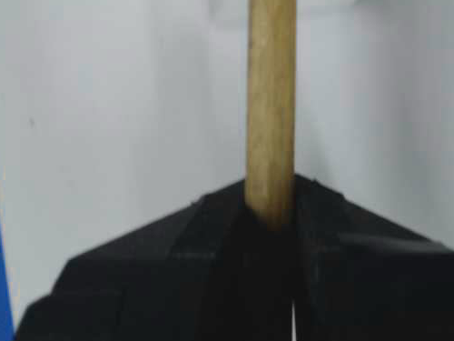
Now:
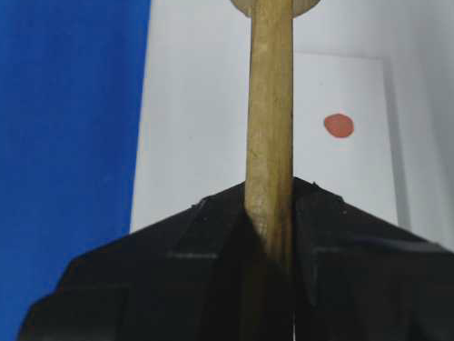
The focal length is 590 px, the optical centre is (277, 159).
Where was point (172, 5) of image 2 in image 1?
out of view
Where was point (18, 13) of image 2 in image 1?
out of view
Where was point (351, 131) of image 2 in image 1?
out of view
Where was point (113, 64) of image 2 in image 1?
out of view
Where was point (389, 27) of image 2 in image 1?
out of view
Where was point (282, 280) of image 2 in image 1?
moved
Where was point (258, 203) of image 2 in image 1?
moved
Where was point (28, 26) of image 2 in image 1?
out of view
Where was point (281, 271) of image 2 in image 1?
moved
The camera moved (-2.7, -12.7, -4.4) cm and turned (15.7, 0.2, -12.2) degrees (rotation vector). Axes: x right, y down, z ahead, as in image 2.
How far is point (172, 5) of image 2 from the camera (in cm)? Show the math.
In image 1: out of view, so can't triangulate
Depth ≈ 39.6 cm
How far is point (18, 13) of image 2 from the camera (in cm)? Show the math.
In image 1: out of view, so can't triangulate
Depth ≈ 37.4 cm
